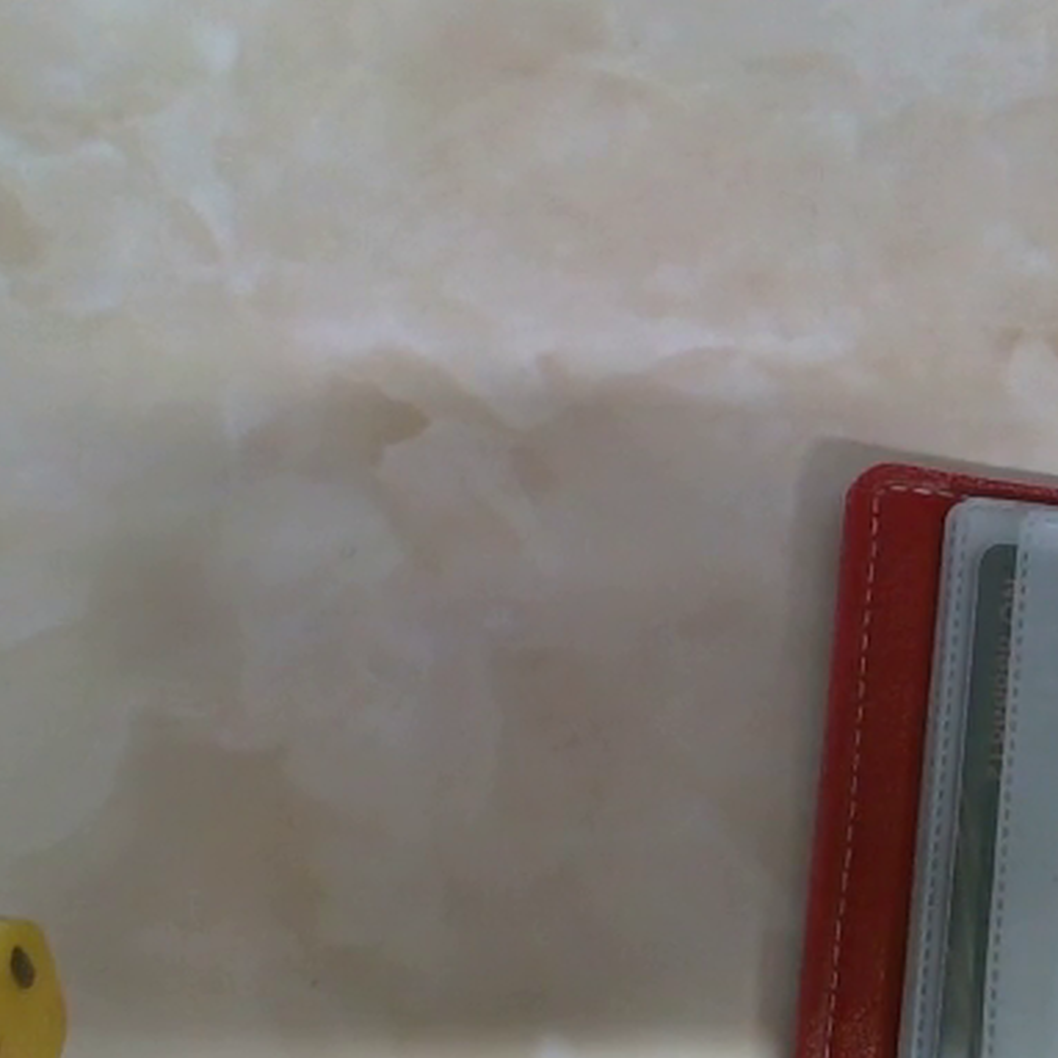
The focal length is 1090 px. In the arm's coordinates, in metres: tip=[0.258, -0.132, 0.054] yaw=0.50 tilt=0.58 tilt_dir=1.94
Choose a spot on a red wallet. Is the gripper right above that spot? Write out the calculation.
Red wallet: pixel (868, 799)
Spot straight below the gripper: (567, 899)
Offset right in the picture: about 0.038 m
Offset up in the picture: about 0.012 m
Picture right, in the arm's axes = (cos(yaw), sin(yaw)) = (cos(0.50), sin(0.50)) = (0.878, 0.479)
Picture up, in the arm's axes = (-sin(yaw), cos(yaw)) = (-0.479, 0.878)
Move = offset right * picture right + offset up * picture up = 0.038 * (0.878, 0.479) + 0.012 * (-0.479, 0.878) = (0.028, 0.029) m
Goal = tip + move = (0.258, -0.132) + (0.028, 0.029) = (0.286, -0.103) m
Distance to move = sqrt(0.028^2 + 0.029^2) = 0.040 m
Lined up (within 0.02 m)? 0.040 >= 0.02, so no
